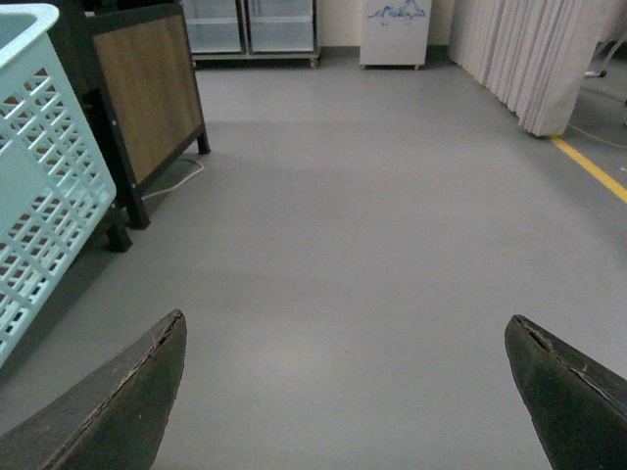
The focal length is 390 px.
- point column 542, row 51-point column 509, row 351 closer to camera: point column 509, row 351
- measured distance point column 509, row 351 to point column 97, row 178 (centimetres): 40
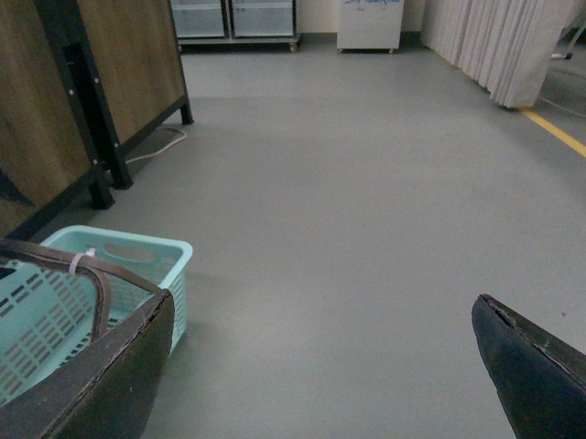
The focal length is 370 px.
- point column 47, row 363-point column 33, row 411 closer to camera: point column 33, row 411
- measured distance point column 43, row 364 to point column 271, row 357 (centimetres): 40
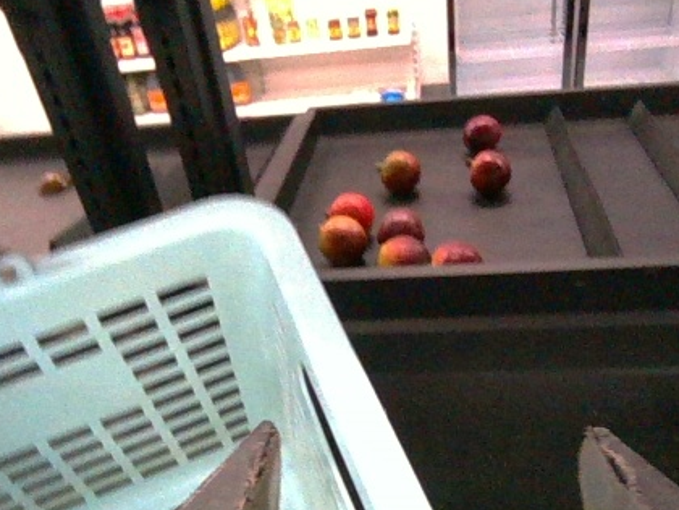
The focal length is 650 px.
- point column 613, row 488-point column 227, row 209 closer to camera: point column 613, row 488
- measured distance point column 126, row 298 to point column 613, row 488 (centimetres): 27
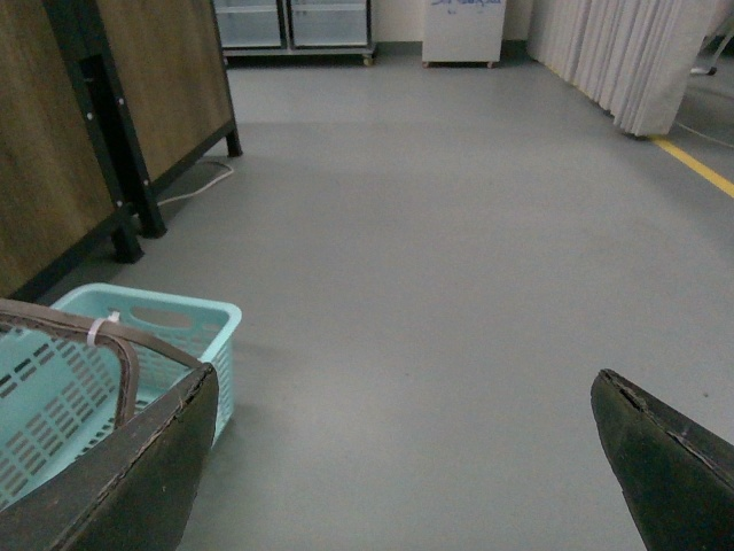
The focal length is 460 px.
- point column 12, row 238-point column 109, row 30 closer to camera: point column 12, row 238
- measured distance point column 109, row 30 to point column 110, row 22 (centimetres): 2
